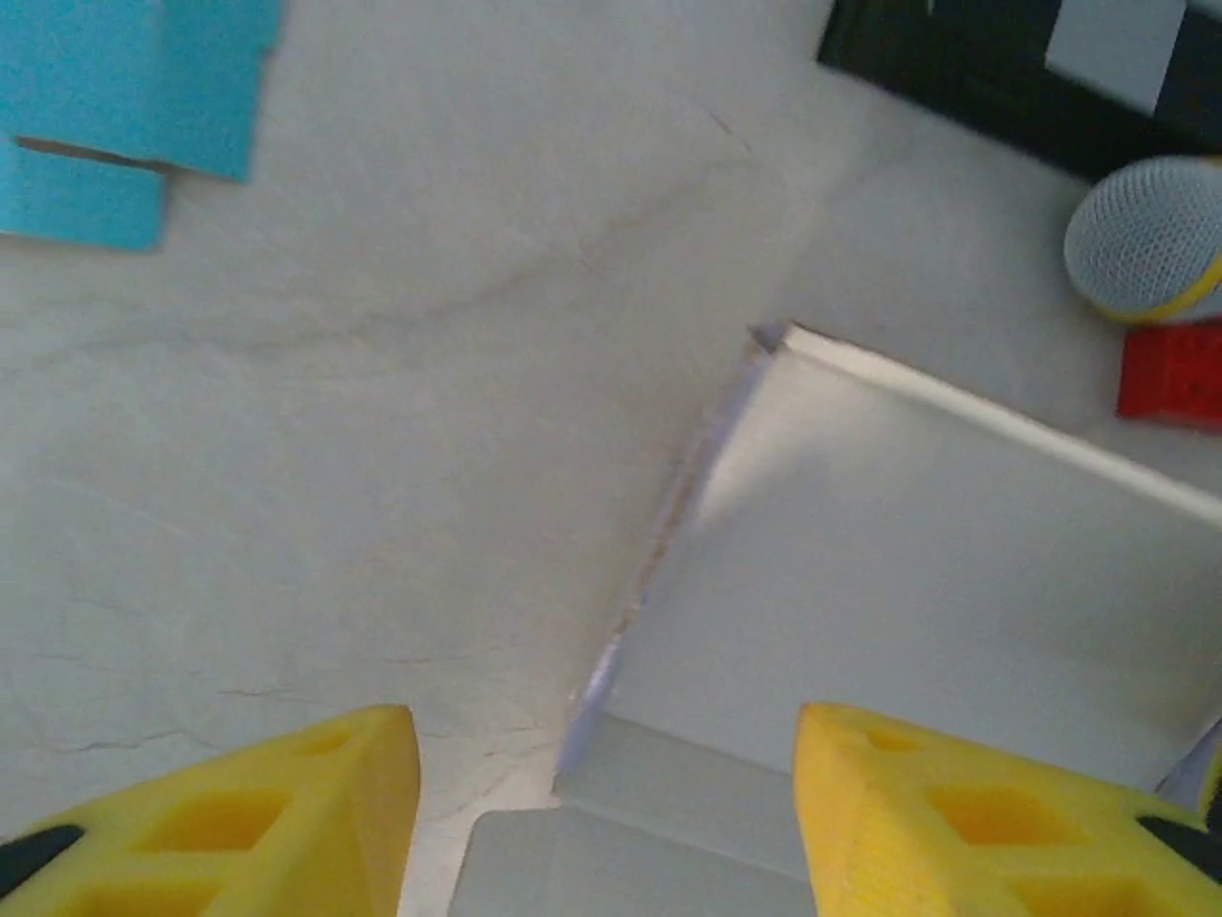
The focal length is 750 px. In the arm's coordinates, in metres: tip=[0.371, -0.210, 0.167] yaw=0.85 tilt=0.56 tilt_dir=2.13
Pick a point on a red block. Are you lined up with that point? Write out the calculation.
Red block: pixel (1173, 362)
Going straight down, the gripper lands at: (520, 610)
Gap right in the picture ≈ 0.220 m
Gap up in the picture ≈ 0.080 m
Picture right, in the arm's axes = (cos(yaw), sin(yaw)) = (cos(0.85), sin(0.85)) = (0.660, 0.751)
Picture up, in the arm's axes = (-sin(yaw), cos(yaw)) = (-0.751, 0.660)
Move = gap right × picture right + gap up × picture up = 0.220 × (0.660, 0.751) + 0.080 × (-0.751, 0.660) = (0.085, 0.218) m
Goal = tip + move = (0.371, -0.210) + (0.085, 0.218) = (0.456, 0.008) m
Distance to move = √(0.085² + 0.218²) = 0.234 m
Lined up (within 0.02 m)? 0.234 ≥ 0.02, so no
